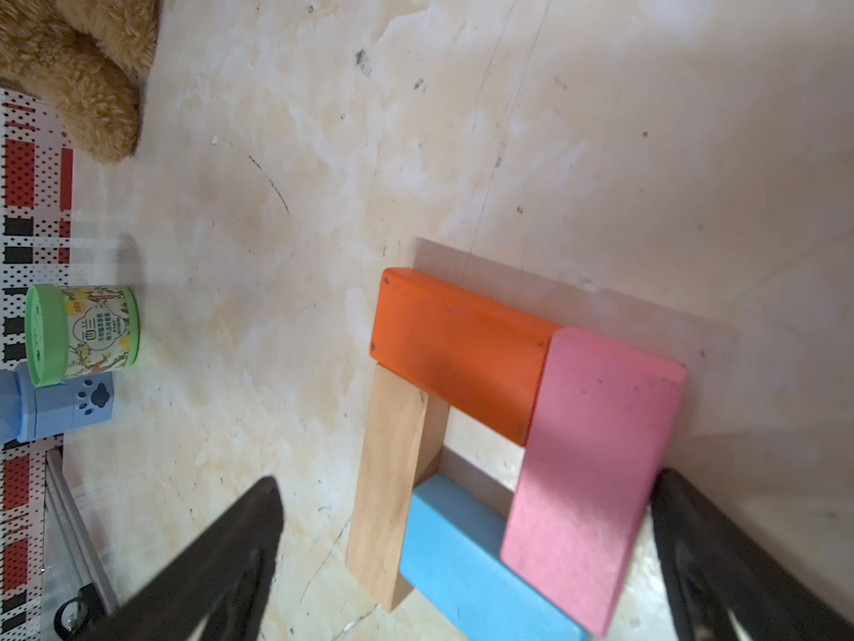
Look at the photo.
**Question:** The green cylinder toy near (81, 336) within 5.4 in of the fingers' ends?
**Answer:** No

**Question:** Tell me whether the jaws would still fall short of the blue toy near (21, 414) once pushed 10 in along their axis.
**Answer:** No

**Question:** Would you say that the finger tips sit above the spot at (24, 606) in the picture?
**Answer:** Yes

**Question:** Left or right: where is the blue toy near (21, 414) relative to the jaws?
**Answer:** left

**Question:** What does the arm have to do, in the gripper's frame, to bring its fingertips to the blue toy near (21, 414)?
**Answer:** Left by 13.3 in, down by 5.5 in, forward by 6.6 in

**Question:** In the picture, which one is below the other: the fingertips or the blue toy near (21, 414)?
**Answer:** The fingertips

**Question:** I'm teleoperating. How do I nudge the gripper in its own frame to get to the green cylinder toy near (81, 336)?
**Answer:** Left by 10.4 in, down by 2.9 in, forward by 6.6 in

